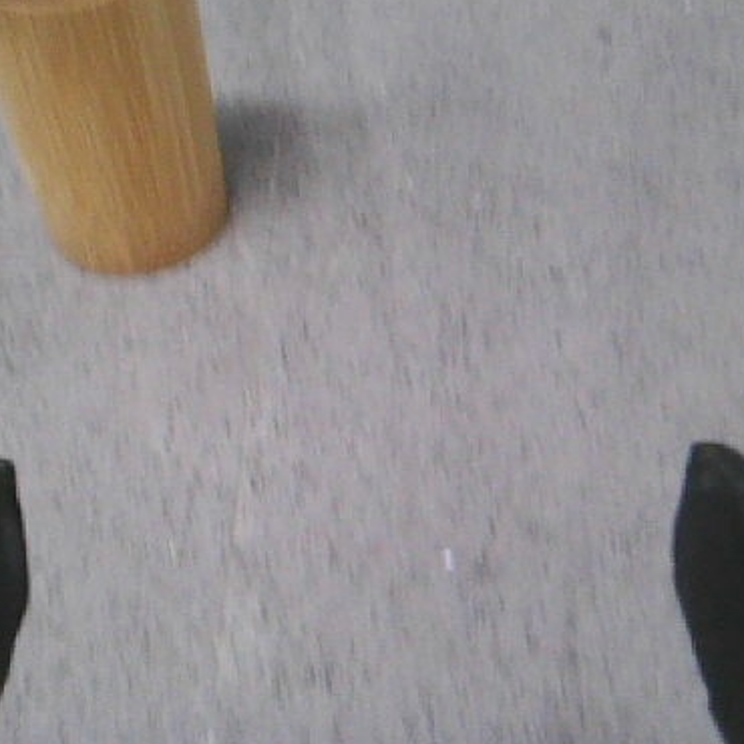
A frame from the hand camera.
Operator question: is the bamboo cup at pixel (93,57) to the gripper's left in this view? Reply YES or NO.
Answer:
YES
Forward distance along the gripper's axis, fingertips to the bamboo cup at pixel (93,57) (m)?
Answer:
0.238
